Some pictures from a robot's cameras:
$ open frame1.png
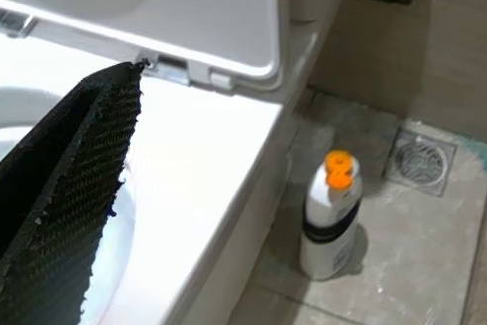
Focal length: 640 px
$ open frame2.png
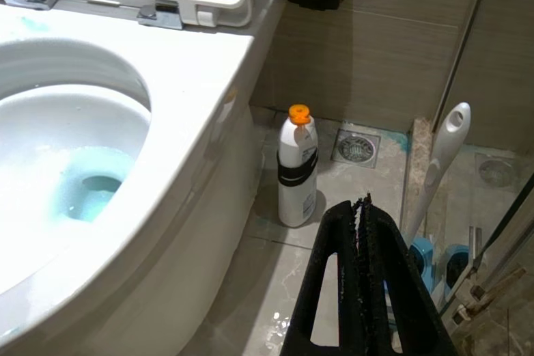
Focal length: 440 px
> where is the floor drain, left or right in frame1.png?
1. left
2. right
2
